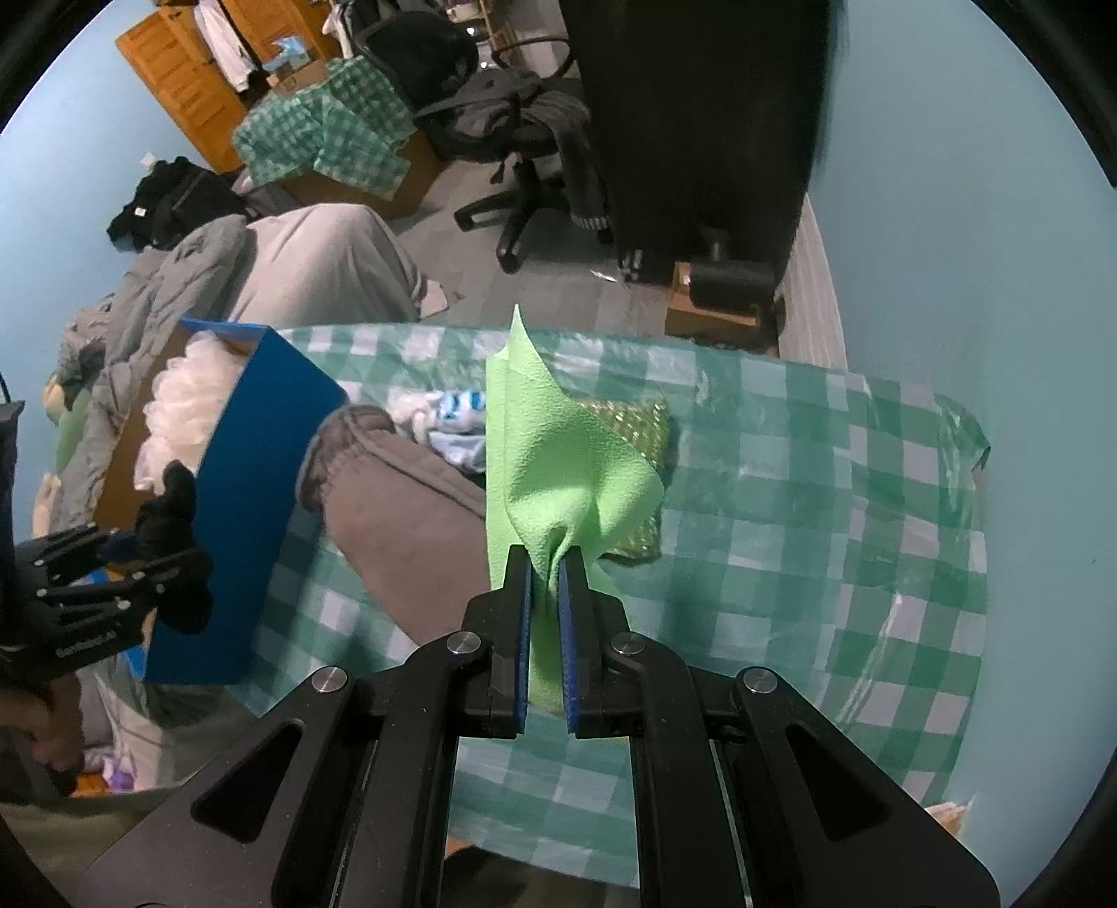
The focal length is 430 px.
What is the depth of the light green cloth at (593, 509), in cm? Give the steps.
True size ≈ 5.4 cm
Opposite edges: (486, 509), (655, 509)
Size in the image = 655 - 486 = 169 px
Depth = focal length * true size / size in the image = 430 * 5.4 / 169 = 13.7 cm
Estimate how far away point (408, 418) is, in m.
0.299
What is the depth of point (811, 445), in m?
0.256
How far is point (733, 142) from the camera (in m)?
0.649
